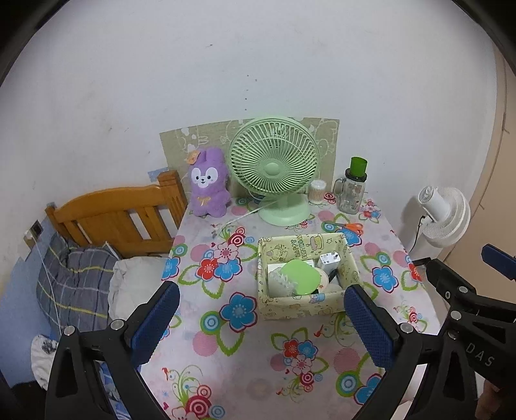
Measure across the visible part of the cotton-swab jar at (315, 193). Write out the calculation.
Real size: about 8.8 cm
Opposite edges: (313, 204), (319, 179)
Size in the image = sqrt((319 - 313)^2 + (204 - 179)^2) = 26 px
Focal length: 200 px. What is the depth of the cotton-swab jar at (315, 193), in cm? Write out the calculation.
Depth = focal length * real size / size in the image = 200 * 8.8 / 26 = 67.7 cm
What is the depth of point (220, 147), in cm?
60.8
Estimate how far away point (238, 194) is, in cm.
73.2
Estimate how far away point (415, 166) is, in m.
0.650
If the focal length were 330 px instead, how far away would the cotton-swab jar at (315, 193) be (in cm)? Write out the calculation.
Depth = focal length * real size / size in the image = 330 * 8.8 / 26 = 111.7 cm
